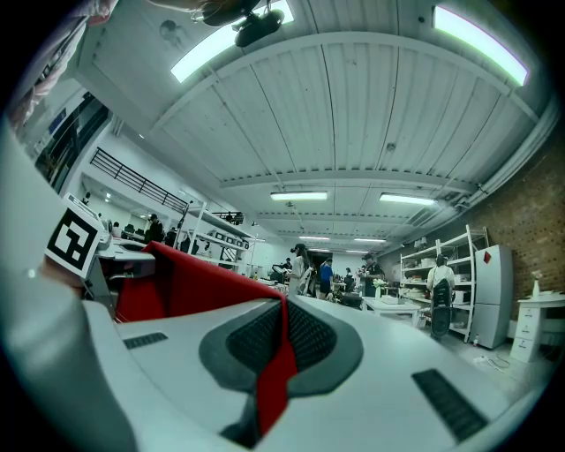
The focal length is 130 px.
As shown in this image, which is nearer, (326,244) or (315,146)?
(315,146)

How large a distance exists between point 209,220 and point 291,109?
2.64 metres

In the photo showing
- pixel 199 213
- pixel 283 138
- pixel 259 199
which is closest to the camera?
pixel 283 138

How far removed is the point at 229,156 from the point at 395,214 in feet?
15.07

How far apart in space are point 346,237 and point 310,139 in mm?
4032

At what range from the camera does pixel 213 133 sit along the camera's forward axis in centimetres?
181.5

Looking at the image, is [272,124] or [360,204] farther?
[360,204]

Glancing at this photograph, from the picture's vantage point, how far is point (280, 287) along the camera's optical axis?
8.093 ft

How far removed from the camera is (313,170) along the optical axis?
243.4 cm

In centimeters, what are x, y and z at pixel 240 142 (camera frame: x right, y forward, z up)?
(-72.9, 199.0, 145.8)

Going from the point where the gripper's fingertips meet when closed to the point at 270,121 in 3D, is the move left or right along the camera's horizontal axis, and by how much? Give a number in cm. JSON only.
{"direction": "left", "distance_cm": 17.4}

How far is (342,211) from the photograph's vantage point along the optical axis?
3760 mm

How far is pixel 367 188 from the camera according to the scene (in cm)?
258.0

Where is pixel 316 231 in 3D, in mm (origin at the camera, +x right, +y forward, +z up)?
(1368, 5428, -150)

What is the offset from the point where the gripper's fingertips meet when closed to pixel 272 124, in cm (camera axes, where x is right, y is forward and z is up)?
(-15.2, 152.2, 154.7)

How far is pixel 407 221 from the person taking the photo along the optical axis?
323.0 centimetres

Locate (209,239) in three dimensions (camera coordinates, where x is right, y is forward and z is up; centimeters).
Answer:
(-154.1, 258.2, -24.1)

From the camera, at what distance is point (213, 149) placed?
2.16 metres

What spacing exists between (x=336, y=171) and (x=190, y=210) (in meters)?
3.01

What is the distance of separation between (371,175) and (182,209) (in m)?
9.30

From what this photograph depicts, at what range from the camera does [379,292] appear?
5.524 feet

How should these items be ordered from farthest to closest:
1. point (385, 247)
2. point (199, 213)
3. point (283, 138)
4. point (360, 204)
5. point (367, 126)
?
point (385, 247) → point (360, 204) → point (199, 213) → point (283, 138) → point (367, 126)

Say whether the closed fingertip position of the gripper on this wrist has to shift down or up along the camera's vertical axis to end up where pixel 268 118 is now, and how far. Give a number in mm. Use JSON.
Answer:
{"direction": "up", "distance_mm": 1578}

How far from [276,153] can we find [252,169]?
2.390ft

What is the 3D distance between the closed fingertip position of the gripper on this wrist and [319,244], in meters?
5.70

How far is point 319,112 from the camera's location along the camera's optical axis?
54.04 inches

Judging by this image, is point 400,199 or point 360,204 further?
point 360,204
